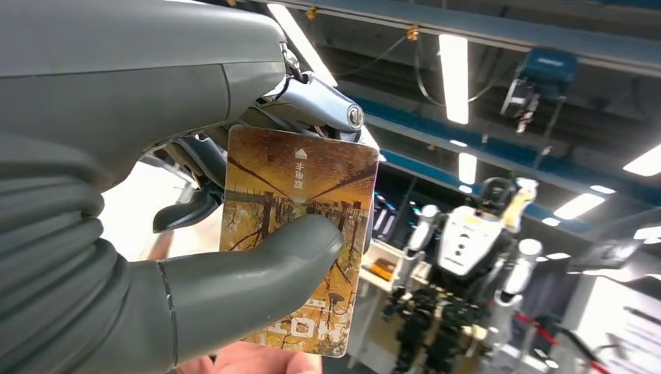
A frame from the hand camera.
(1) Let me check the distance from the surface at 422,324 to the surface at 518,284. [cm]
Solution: 56.6
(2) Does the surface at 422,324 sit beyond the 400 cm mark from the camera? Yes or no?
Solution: No
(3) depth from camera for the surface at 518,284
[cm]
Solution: 169.3
